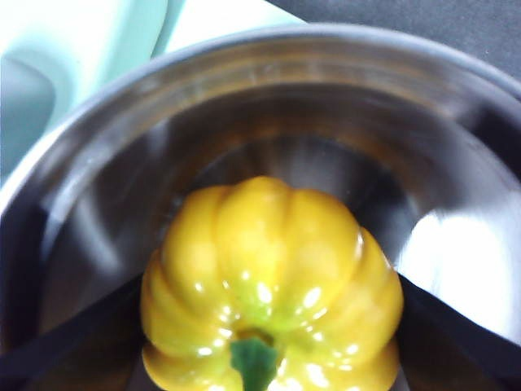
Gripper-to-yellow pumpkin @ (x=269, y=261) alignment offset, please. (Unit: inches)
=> 0.0 left; 1.2 up
